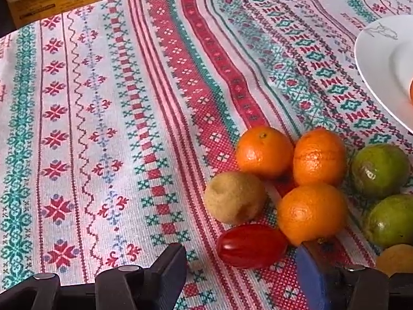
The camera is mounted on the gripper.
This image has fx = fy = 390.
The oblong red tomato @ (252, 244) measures 2 cm across.
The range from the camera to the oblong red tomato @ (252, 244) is 17 cm.
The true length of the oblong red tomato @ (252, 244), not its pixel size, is 3 cm.
